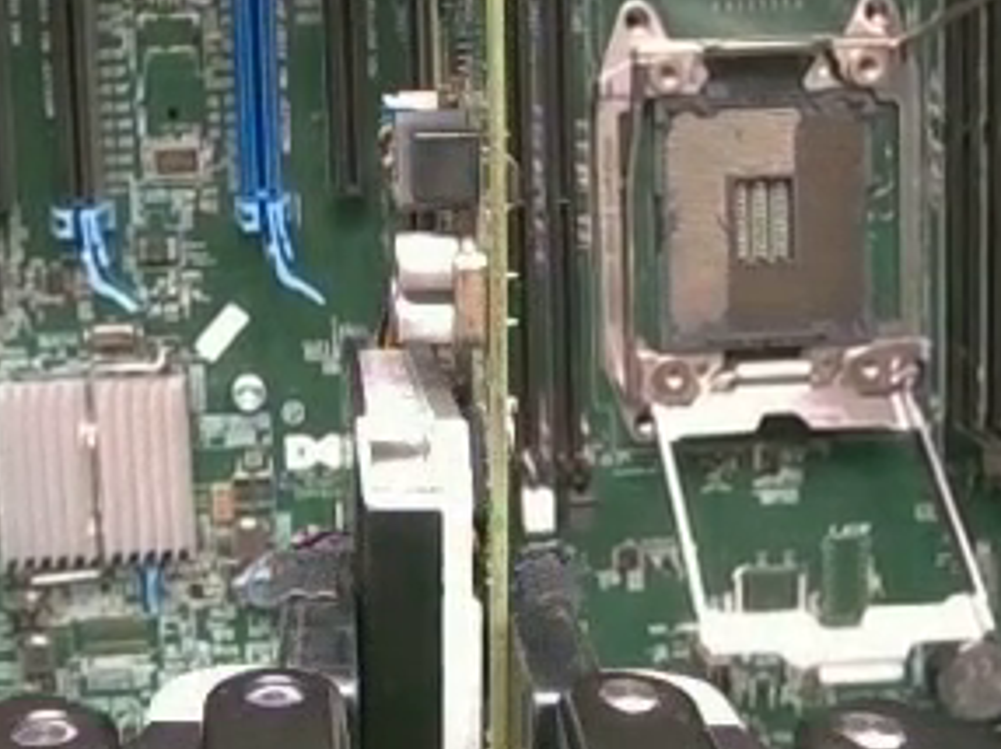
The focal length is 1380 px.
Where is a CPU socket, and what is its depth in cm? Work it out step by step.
Position in the image: (754, 159)
Endpoints: (755, 45), (762, 426)
Apparent span = sqrt((762 - 755)**2 + (426 - 45)**2) = 381 px
True span ~ 8.7 cm
Distance = focal length * true span / apparent span = 1380 * 8.7 / 381 = 31.5 cm
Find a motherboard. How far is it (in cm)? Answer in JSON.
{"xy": [117, 89], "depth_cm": 31.4}
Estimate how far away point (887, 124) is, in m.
0.321
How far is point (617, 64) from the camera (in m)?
0.317
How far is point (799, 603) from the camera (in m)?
0.331
